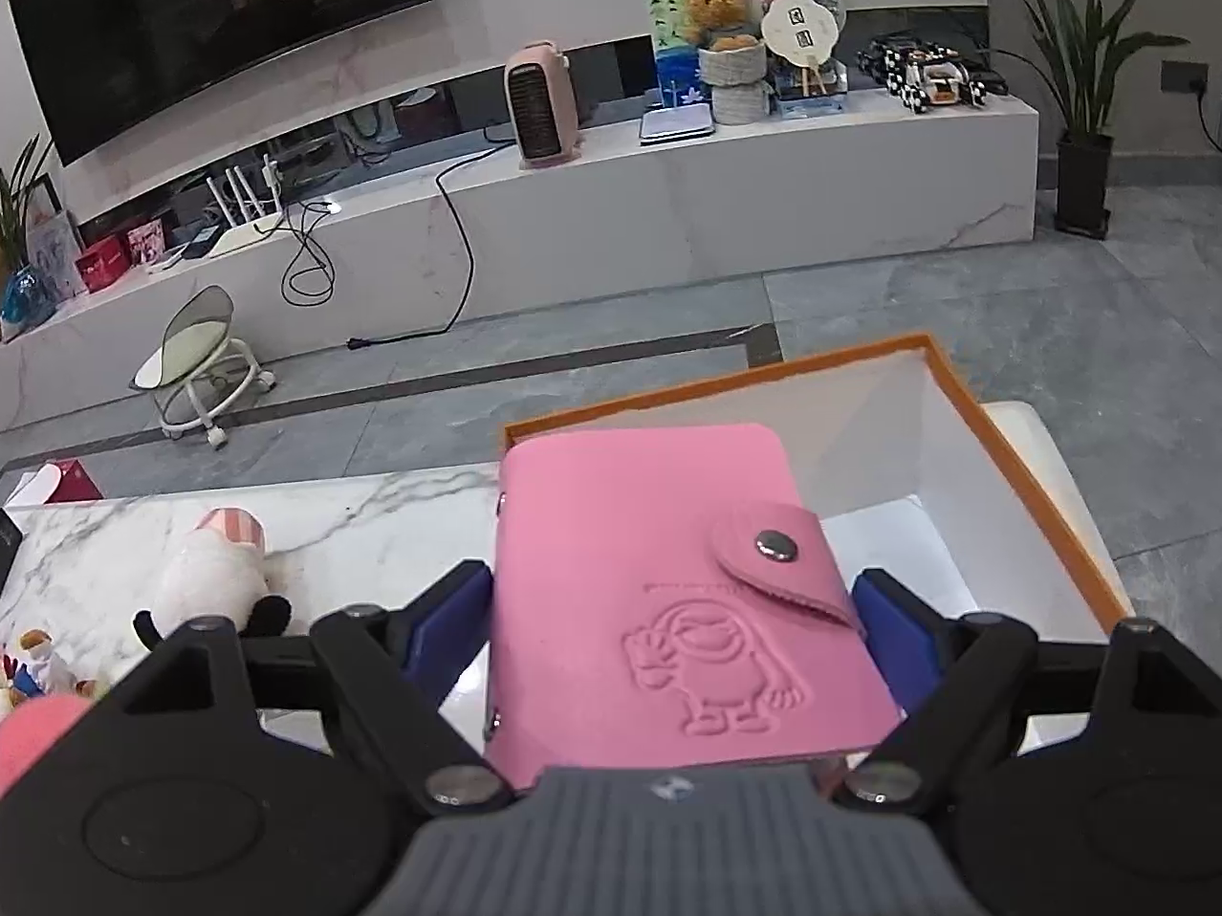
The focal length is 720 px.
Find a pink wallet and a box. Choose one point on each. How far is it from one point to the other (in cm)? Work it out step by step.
Pink wallet: pixel (675, 616), depth ≈ 12.6 cm
Box: pixel (904, 465), depth ≈ 38.3 cm
Difference in the image plane ≈ 12.7 cm
Depth difference = 38.3 - 12.6 = 25.7 cm
Distance = √(difference in the image plane² + depth difference²) = √(12.7² + 25.7²) = 28.7 cm
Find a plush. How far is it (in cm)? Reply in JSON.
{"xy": [717, 3], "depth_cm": 127.2}
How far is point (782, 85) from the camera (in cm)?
136.1
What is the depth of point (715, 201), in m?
1.37
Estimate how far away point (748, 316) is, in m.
1.35
